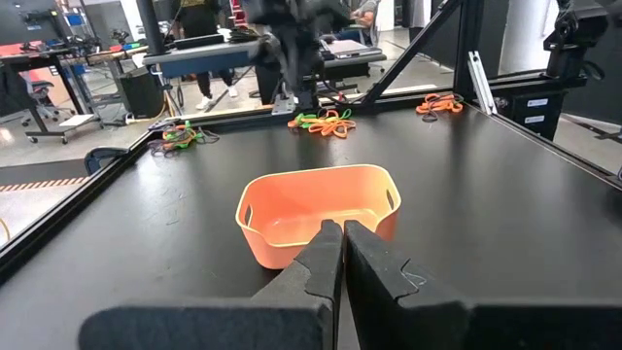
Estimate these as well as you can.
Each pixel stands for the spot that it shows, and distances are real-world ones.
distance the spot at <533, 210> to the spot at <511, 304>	0.39m
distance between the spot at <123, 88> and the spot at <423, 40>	4.05m
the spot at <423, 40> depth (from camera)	0.66m
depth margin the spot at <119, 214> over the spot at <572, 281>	0.18m
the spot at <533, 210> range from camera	0.35m
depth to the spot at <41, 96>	3.65m
